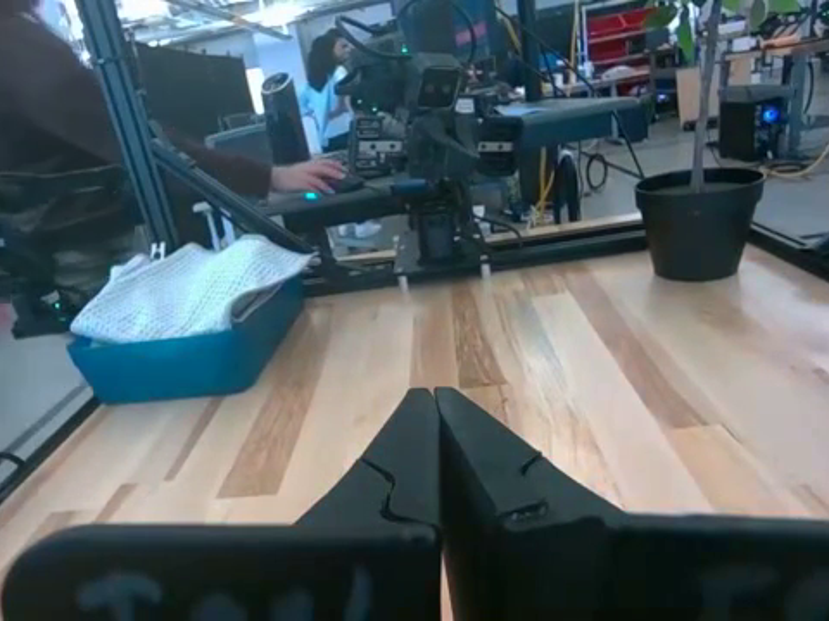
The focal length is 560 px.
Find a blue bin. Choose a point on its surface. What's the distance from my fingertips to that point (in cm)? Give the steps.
Where the fingertips would meet: at (425, 409), depth ≈ 10.9 cm
Blue bin: at (206, 364), depth ≈ 52.7 cm
Ahead = object depth − fingertip depth = 52.7 − 10.9 = 41.8 cm
Right of the fingertips ≈ -16.5 cm
Down from the fingertips ≈ 2.9 cm
Distance = √(ahead² + right² + down²) = √(41.8² + (-16.5)² + 2.9²) = 45.0 cm
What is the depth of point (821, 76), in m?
4.49
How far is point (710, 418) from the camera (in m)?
0.38
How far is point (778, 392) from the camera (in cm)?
38.8
